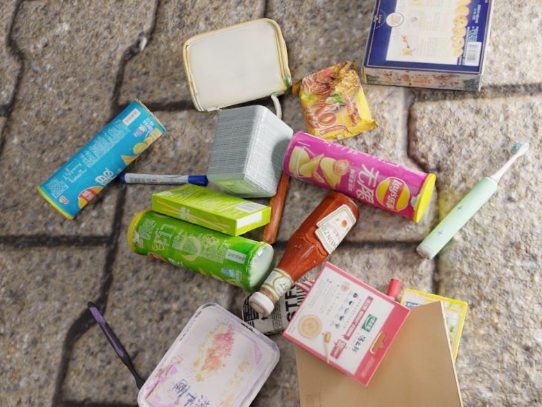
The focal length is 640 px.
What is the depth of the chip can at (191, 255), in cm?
91.1
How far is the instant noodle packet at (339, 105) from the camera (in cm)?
98.1
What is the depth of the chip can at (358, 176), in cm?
91.5
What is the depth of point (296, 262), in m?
0.845
